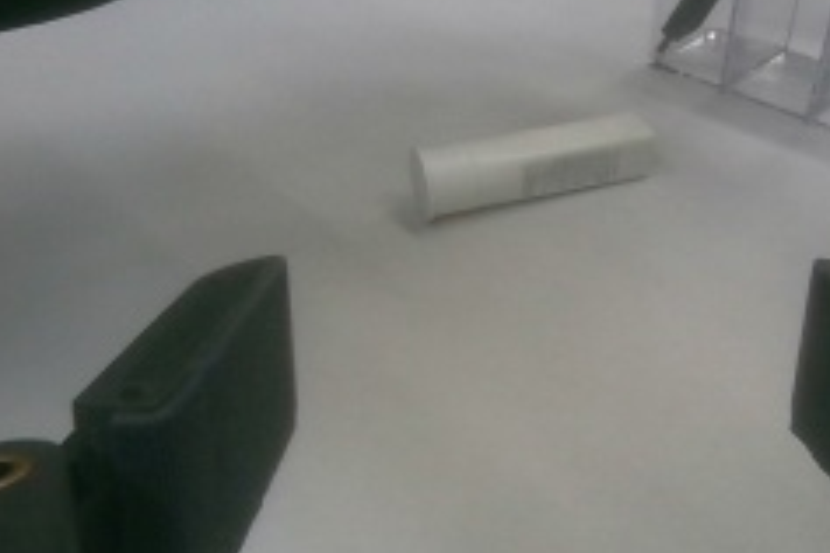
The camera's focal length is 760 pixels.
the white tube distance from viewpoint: 27.2 cm.
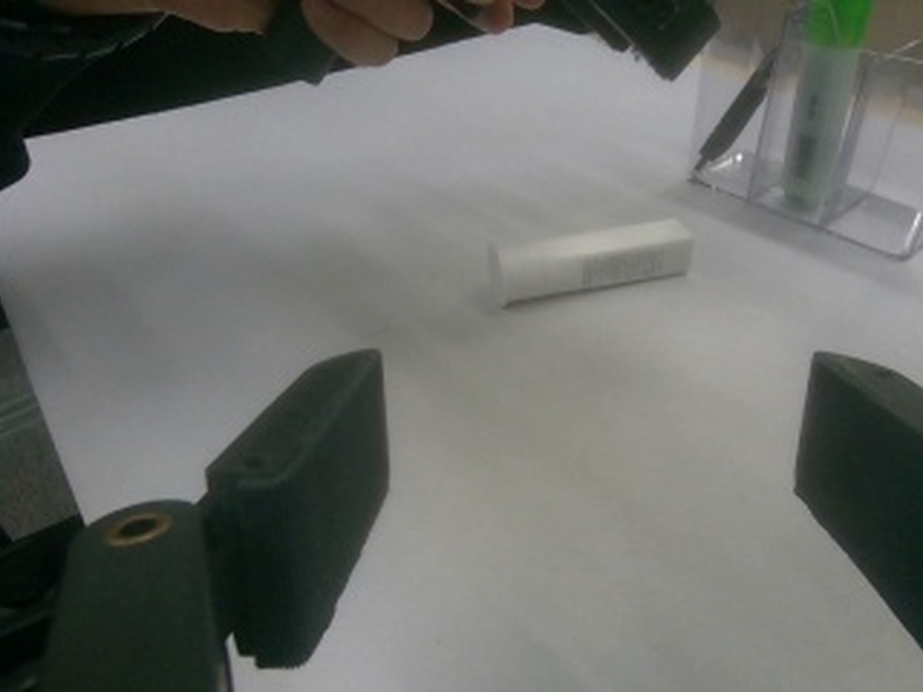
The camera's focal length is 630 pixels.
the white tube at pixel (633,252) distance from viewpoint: 27.0 cm.
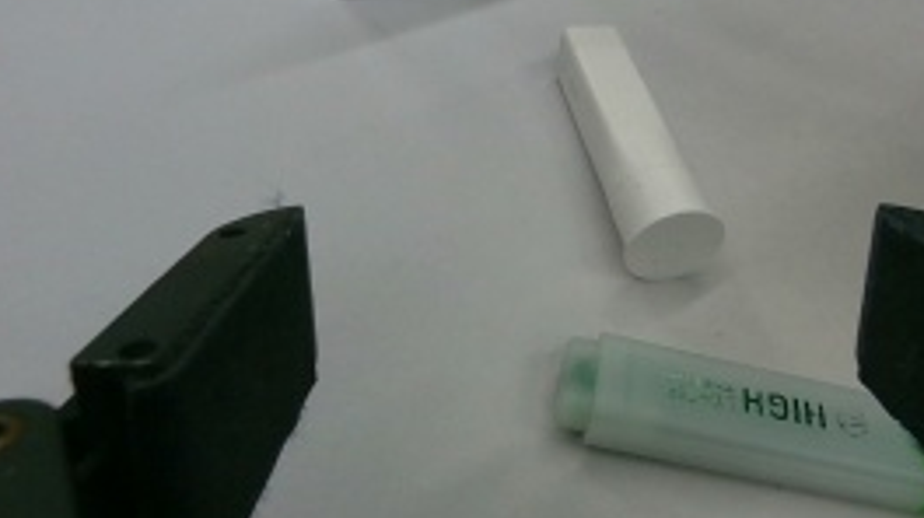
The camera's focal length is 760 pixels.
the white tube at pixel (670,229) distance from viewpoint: 19.1 cm.
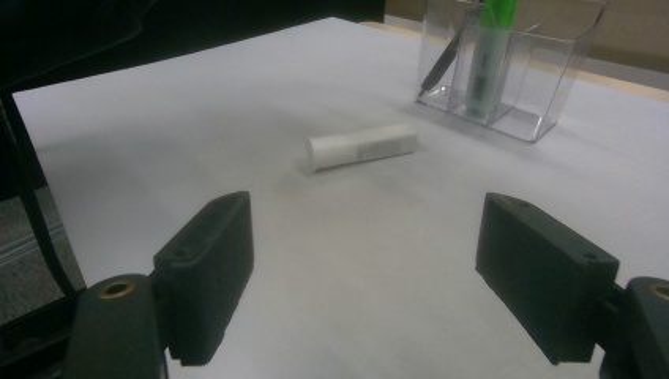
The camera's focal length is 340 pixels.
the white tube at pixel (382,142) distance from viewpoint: 27.2 cm.
